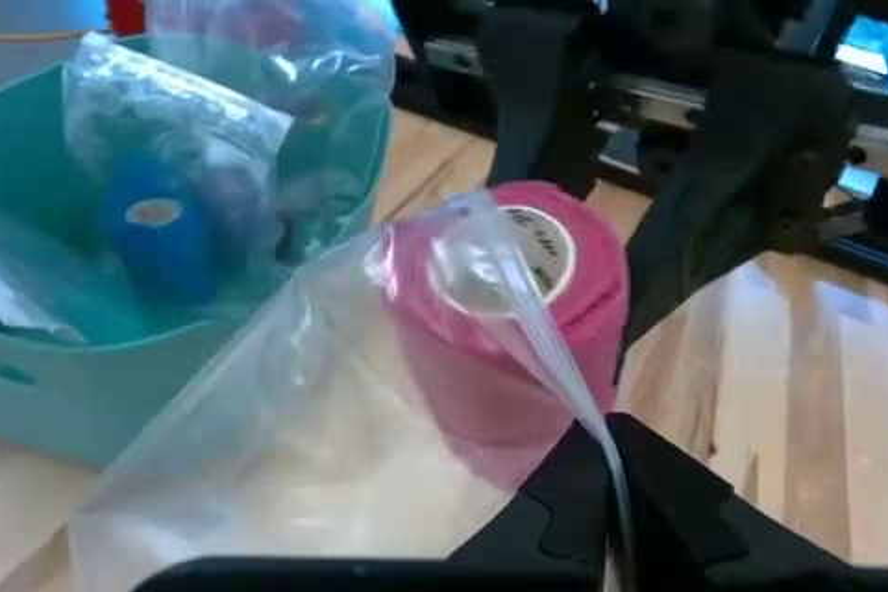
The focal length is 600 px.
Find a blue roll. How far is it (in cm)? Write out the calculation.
Pixel: (154, 221)
Endpoints: (121, 160), (199, 304)
Apparent size = √((199 − 121)² + (304 − 160)²) = 164 px
Physical size ≈ 9.5 cm
Distance from the camera = focal length × physical size / apparent size = 600 × 9.5 / 164 = 34.8 cm
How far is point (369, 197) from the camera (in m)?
0.391
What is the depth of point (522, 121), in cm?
16.0
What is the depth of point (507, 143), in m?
0.159
